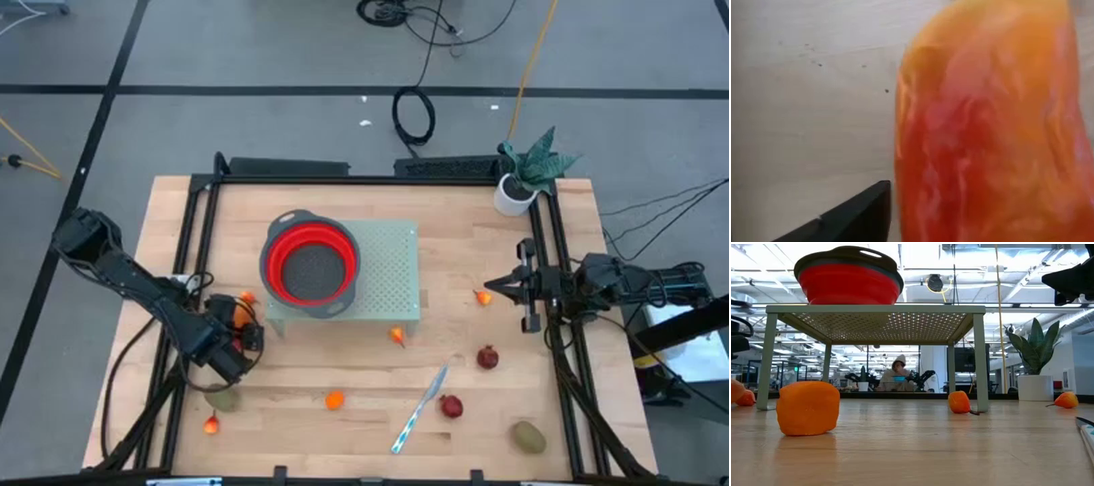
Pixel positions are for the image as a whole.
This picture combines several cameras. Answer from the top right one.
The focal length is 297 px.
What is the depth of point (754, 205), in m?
0.12
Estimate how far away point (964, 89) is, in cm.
7.5
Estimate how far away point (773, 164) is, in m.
0.12
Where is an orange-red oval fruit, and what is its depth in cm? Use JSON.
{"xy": [1001, 154], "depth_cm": 7.3}
